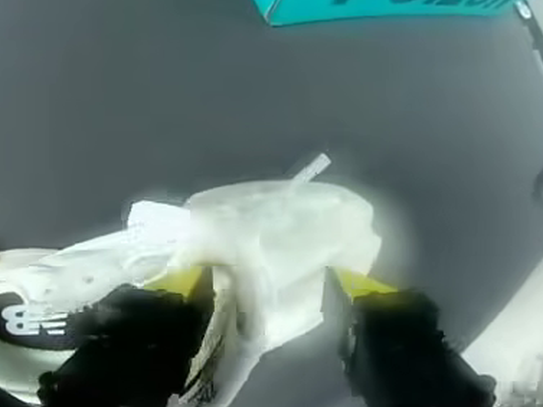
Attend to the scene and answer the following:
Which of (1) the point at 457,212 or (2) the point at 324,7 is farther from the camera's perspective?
(1) the point at 457,212

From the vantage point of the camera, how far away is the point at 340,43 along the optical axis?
231 millimetres

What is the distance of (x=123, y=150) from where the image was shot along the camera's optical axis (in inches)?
7.47

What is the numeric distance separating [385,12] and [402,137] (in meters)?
0.125

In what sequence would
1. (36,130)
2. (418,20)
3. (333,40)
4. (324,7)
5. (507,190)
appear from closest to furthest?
(36,130) < (324,7) < (333,40) < (418,20) < (507,190)

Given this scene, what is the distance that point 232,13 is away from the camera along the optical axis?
0.208m

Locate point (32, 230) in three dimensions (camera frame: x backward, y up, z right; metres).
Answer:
(-0.172, -0.028, -0.173)

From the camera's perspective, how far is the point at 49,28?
0.169 metres

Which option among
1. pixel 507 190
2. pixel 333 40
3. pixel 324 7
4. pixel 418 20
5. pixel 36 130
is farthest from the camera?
pixel 507 190

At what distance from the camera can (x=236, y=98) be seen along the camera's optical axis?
209 millimetres

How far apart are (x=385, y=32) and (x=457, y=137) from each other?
12.9 centimetres

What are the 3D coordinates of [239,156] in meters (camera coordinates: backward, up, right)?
(-0.210, 0.033, -0.022)

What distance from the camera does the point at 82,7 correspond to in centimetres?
17.6

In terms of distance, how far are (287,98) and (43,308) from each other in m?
0.228

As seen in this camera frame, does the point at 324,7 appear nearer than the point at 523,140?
Yes

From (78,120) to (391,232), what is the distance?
0.258m

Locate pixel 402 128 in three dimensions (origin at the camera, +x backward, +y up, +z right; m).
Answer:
(-0.245, 0.063, 0.116)

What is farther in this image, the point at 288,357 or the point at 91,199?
the point at 288,357

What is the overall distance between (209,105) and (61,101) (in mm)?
116

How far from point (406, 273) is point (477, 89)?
0.228 metres

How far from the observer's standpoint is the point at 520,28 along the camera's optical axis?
1.077 feet

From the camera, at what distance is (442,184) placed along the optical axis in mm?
256

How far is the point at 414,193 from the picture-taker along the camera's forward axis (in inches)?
9.72
